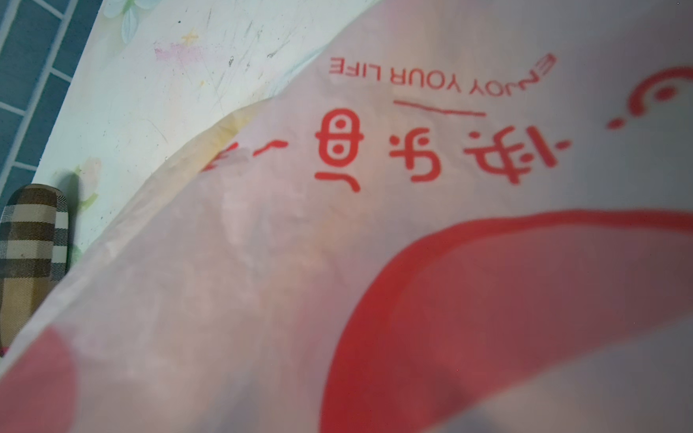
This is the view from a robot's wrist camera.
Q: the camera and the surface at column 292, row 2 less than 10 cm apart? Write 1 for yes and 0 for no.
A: 0
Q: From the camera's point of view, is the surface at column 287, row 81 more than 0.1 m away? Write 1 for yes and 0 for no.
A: 1
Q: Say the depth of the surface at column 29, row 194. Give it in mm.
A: 250 mm
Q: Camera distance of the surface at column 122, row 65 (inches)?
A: 11.8 in
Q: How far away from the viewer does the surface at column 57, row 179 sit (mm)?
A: 307 mm
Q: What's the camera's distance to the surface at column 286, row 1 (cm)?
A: 22.8 cm
